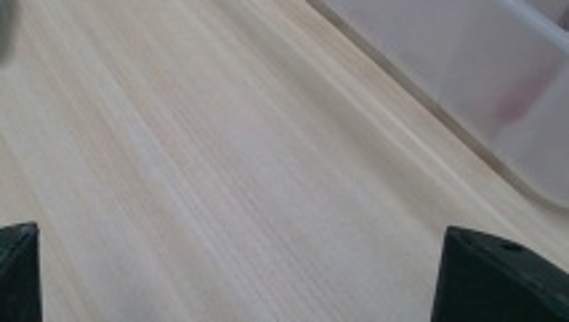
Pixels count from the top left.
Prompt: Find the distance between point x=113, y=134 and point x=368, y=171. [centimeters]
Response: 7.8 cm

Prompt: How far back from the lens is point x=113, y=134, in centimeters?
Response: 17.6 cm

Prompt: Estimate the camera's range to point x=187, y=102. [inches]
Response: 7.3 in

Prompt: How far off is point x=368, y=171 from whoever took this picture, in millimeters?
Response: 178 mm

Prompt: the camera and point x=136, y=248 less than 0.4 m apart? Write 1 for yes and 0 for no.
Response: 1

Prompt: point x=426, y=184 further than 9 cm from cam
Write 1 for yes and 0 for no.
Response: 1

